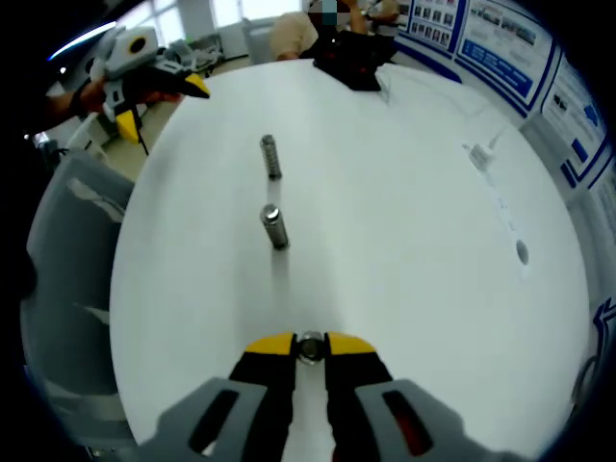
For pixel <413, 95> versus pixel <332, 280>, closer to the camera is pixel <332, 280>.
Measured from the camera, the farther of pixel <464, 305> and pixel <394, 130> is pixel <394, 130>.
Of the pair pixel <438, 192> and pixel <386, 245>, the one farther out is pixel <438, 192>.
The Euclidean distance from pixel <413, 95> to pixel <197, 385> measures sixty-two centimetres.
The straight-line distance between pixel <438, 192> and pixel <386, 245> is eleven centimetres.
